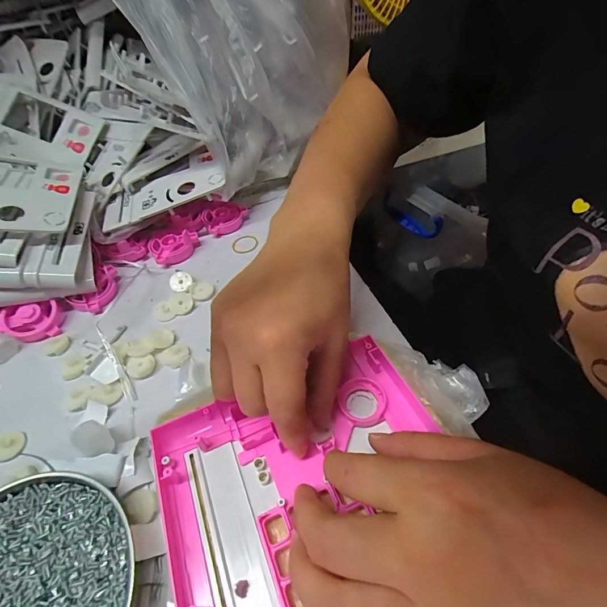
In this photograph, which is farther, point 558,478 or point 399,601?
point 558,478

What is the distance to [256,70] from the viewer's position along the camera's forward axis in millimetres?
388

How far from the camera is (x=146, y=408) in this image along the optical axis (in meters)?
0.284

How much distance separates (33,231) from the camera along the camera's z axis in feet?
1.060

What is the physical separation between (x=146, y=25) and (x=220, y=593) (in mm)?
467

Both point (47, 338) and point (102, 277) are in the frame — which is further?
point (102, 277)

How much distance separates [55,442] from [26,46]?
531mm

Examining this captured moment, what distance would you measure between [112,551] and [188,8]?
47.2 cm

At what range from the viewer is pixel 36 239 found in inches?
13.06

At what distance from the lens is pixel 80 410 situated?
282mm

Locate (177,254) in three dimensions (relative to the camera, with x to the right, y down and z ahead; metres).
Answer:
(-0.141, -0.055, 0.392)

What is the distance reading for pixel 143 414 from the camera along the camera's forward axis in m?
0.281

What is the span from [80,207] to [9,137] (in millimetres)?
126

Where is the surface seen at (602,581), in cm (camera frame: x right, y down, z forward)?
(10.5, 9.8, 12.4)

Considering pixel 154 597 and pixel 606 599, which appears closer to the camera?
pixel 606 599

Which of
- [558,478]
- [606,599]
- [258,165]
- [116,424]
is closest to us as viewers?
[606,599]

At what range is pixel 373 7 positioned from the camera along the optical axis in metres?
0.523

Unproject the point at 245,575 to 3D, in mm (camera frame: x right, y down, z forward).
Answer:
(-30, 143, 184)

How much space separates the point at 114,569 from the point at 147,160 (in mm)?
391

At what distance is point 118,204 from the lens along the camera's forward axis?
0.403 m

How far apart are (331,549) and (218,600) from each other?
0.268 ft

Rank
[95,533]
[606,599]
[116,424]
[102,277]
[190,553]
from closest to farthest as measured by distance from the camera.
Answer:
[606,599] → [190,553] → [95,533] → [116,424] → [102,277]

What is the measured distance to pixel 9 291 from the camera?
323 millimetres
